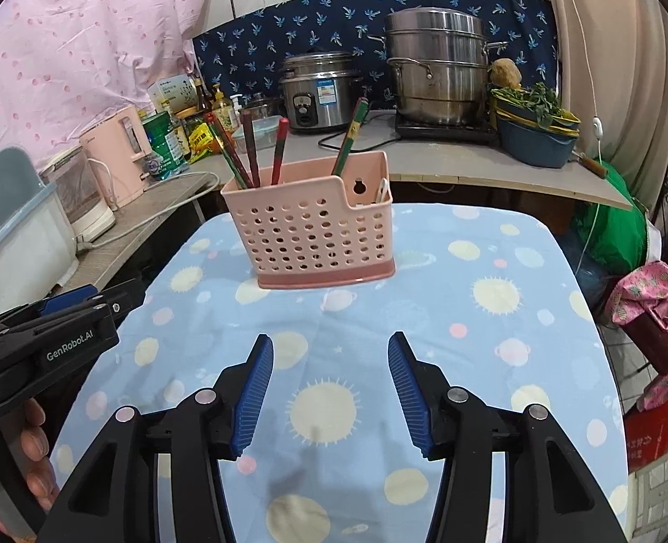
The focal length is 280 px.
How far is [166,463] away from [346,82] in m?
0.913

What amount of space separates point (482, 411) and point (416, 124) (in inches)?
28.72

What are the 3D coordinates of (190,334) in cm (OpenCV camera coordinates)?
(-18.7, 8.2, 33.2)

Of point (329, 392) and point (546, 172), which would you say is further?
point (546, 172)

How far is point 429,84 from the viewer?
0.545 m

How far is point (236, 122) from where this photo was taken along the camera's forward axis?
3.000 feet

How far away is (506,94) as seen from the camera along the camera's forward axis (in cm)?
46.4

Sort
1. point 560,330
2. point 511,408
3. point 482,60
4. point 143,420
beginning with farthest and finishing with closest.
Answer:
1. point 482,60
2. point 560,330
3. point 511,408
4. point 143,420

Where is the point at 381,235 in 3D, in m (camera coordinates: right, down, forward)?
(0.055, -0.041, 0.325)

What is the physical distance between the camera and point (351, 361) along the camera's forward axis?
0.273 metres

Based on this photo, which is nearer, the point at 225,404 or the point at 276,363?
the point at 225,404

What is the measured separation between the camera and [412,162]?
1.813ft

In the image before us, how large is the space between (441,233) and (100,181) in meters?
0.771

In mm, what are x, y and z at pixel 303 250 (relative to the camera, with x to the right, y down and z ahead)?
(-36, -25, 329)

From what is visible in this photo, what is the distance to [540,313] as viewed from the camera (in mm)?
269

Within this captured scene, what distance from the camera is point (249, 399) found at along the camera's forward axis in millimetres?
83

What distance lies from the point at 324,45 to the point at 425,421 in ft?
3.733

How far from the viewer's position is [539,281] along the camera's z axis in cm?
30.6

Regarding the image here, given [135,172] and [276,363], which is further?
[135,172]

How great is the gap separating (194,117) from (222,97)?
0.445 feet

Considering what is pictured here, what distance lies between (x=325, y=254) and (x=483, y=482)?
299mm

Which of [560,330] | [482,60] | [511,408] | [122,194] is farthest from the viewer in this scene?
[122,194]

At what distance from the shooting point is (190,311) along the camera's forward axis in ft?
1.187
